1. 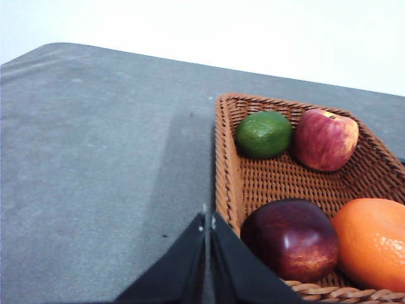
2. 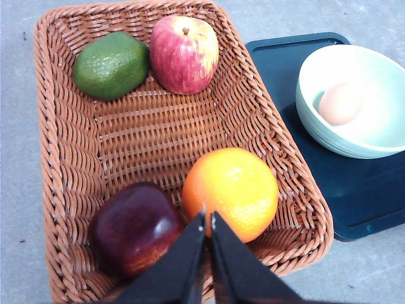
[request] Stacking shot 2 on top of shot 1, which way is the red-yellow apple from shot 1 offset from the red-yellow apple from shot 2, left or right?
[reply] Right.
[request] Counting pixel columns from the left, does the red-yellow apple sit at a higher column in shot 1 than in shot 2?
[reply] Yes.
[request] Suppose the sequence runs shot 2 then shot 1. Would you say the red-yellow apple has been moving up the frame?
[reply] No.
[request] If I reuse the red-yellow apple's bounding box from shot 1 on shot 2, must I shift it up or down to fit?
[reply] Up.
